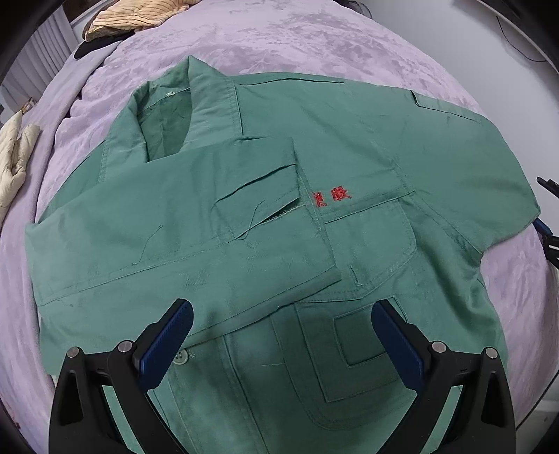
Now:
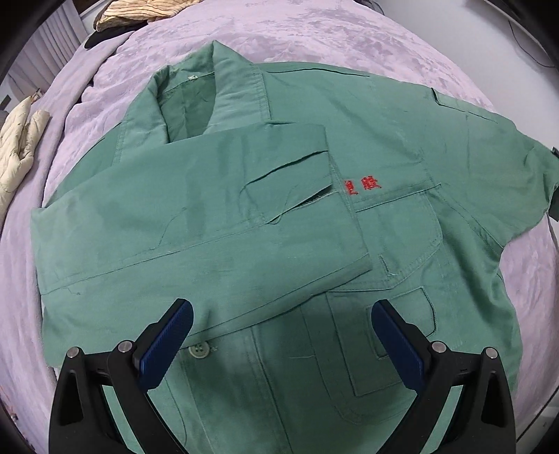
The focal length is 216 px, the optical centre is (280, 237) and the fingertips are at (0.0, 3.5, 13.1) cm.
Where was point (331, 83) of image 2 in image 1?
[305, 93]
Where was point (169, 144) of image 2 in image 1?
[148, 163]
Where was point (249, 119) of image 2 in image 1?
[223, 135]
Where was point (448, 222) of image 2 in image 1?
[422, 229]
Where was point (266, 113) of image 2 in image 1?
[238, 128]
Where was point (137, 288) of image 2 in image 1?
[122, 300]
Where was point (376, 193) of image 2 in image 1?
[346, 203]
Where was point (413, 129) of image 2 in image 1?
[389, 135]
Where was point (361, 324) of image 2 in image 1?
[330, 334]
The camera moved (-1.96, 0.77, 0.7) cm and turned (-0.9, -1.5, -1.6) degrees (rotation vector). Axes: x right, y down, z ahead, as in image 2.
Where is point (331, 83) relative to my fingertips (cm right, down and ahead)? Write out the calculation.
Match in image 1: (305, 93)
Lens distortion: too large to triangulate
Estimated depth ≈ 18.3 cm
Right of the camera ≈ 5.4 cm
Down from the camera ≈ -16.5 cm
Offset = (right, down, depth) - fingertips = (5.4, -16.5, 18.3) - (0.0, 3.5, 13.1) = (5.4, -20.0, 5.2) cm
Between the fingers? no
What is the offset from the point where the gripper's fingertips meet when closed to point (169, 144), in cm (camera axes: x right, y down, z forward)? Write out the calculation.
Match in image 1: (148, 163)
Lens distortion: noticeable, but triangulation still works here
Without the rotation = (148, 163) rotated by (0.9, 1.5, 1.6) degrees = (157, 157)
Disparity in y = 157 - 144 = 13 px
Pixels from centre = 157 - 237 = -80 px
Depth = (focal length × move down - pixels from centre × move ahead) / disparity = (216 × 0.77 - (-80) × 0.7) / 13 = (166.32 - (-56)) / 13 = 222.32 / 13 = 17.1 cm
Right of the camera ≈ -10.6 cm
Down from the camera ≈ -8.8 cm
Offset = (right, down, depth) - fingertips = (-10.6, -8.8, 17.1) - (0.0, 3.5, 13.1) = (-10.6, -12.3, 4.0) cm
Between the fingers? no
